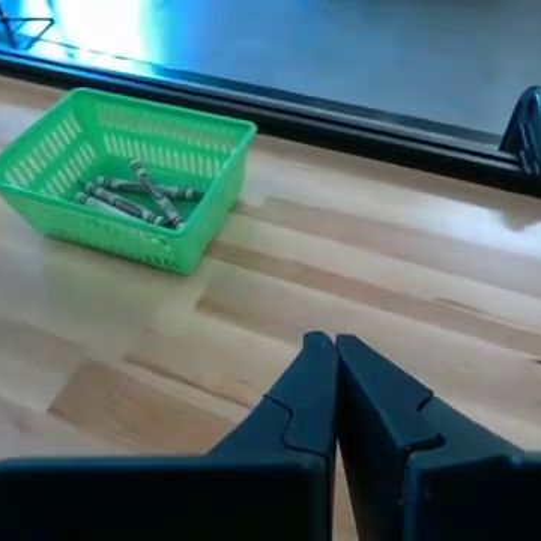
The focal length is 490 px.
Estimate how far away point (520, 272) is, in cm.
32.7
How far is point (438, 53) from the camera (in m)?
2.223
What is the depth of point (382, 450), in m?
0.069
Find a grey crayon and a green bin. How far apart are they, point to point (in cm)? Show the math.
Grey crayon: at (161, 202), depth ≈ 35.4 cm
Green bin: at (101, 128), depth ≈ 38.2 cm
Gap in the image plane ≈ 8.3 cm
Depth gap = 38.2 - 35.4 = 2.8 cm
Straight-line distance = √(gap in the image plane² + depth gap²) = √(8.3² + 2.8²) = 8.8 cm
